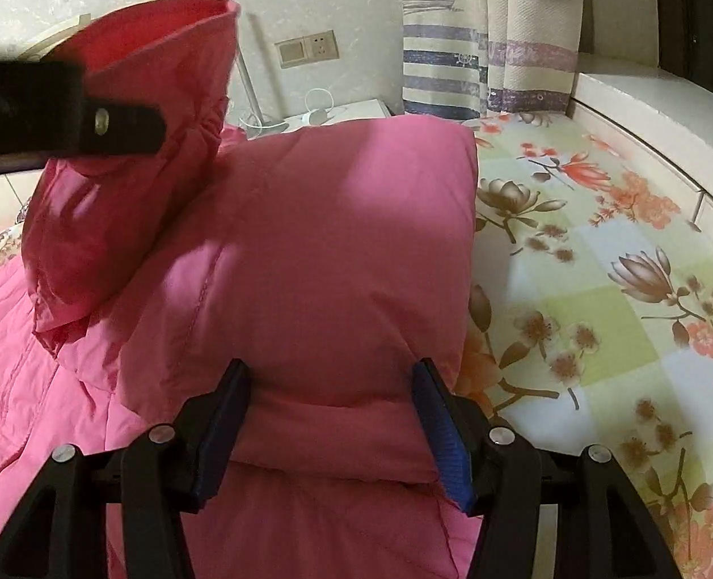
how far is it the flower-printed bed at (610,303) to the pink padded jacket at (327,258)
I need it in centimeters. Close to 16.1 centimeters.
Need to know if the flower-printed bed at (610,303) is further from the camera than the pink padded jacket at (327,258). yes
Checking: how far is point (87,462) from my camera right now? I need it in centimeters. About 5.6 centimeters.
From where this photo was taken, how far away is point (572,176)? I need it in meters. Roughly 0.255 meters.
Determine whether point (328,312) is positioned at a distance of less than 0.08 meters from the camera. no
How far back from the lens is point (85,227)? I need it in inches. It's roughly 4.1 inches from the lens.
